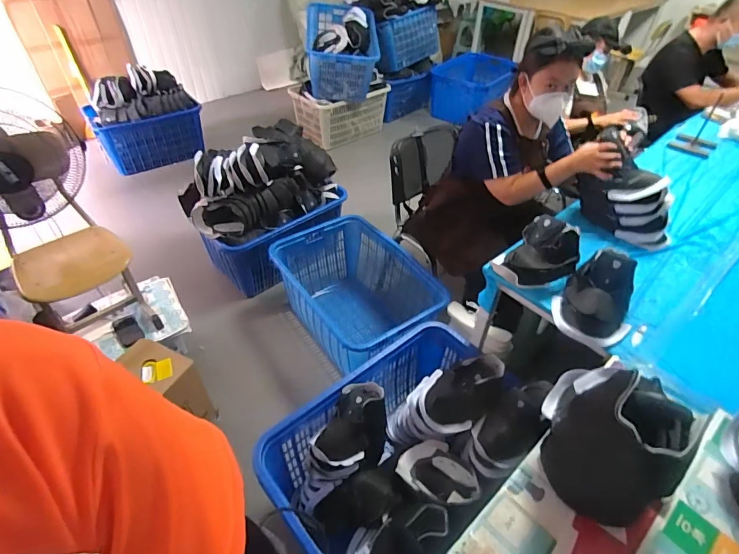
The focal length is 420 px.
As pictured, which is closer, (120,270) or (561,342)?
(120,270)

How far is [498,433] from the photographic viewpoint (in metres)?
1.241

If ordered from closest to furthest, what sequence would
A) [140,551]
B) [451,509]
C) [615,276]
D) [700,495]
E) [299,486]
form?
1. [140,551]
2. [700,495]
3. [615,276]
4. [451,509]
5. [299,486]

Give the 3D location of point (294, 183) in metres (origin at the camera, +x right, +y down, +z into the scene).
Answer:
(-0.363, -0.451, 2.023)

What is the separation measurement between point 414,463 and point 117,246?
4.316 ft

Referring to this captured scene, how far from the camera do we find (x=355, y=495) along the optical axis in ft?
4.466

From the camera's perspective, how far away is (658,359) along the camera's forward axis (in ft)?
3.395

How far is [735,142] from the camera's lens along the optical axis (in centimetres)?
198.0

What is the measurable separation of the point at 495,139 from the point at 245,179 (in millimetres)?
1100

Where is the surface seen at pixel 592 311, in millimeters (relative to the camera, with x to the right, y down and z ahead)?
(583, 90, 1098)

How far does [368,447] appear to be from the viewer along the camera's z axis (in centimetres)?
129.1

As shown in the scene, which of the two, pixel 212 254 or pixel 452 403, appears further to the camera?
pixel 212 254

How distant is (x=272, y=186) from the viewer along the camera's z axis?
6.449 ft

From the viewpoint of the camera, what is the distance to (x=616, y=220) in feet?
4.568

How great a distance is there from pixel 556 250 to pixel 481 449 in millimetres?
633

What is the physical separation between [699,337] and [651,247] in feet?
1.200

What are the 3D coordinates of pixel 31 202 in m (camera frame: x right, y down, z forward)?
(-1.152, -0.256, 1.432)

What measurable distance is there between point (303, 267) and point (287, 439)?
3.459 feet

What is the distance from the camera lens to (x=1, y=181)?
119.5 centimetres

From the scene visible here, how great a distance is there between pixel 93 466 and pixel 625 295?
1171 mm

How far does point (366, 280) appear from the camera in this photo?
2161 millimetres

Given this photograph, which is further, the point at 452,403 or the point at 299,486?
the point at 299,486

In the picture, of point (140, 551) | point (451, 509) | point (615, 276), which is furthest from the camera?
point (451, 509)
